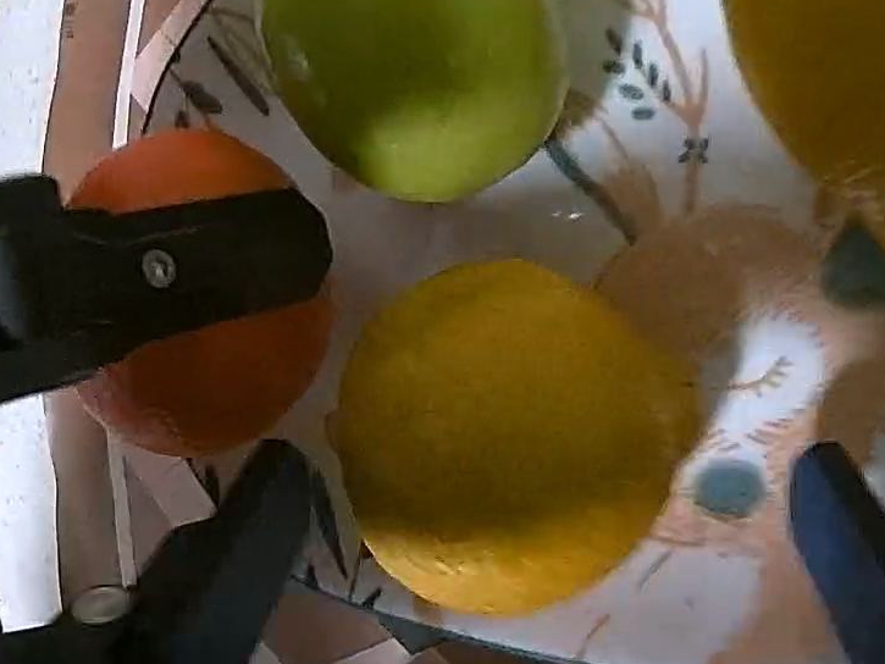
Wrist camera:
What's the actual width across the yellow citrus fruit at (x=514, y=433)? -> 5.2cm
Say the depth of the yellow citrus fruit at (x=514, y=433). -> 9.9cm
